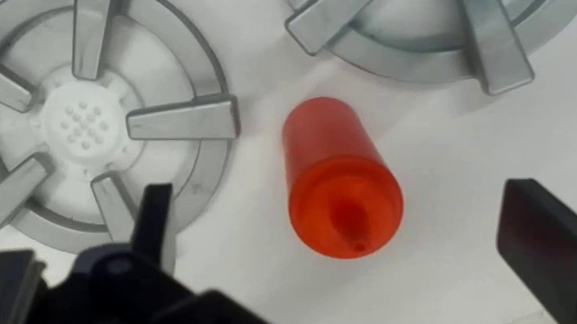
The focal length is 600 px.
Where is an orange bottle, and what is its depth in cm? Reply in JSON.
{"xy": [343, 187], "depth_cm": 18.0}
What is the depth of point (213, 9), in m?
0.266
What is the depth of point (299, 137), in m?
0.223
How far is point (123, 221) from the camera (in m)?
0.271
